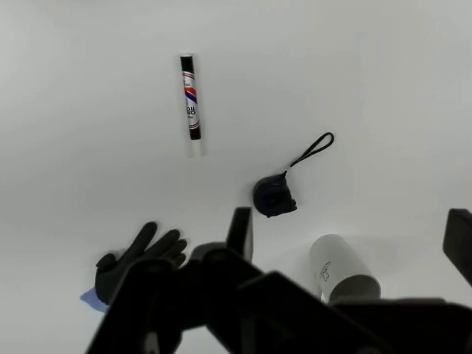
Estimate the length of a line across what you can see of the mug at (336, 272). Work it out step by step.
Real span ≈ 8.1 cm
Edges: (315, 281), (363, 262)
Span in pixels = √((363 − 315)² + (281 − 262)²) = 52 px
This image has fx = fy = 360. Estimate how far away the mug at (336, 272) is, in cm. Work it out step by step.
Distance = focal length × real span ÷ span in pixels = 360 × 8.1 ÷ 52 = 56.1 cm
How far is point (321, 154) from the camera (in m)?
0.584
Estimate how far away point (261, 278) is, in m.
0.097
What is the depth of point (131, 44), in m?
0.471
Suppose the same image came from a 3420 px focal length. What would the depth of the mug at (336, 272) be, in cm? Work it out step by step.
Distance = focal length × real span ÷ span in pixels = 3420 × 8.1 ÷ 52 = 532.7 cm
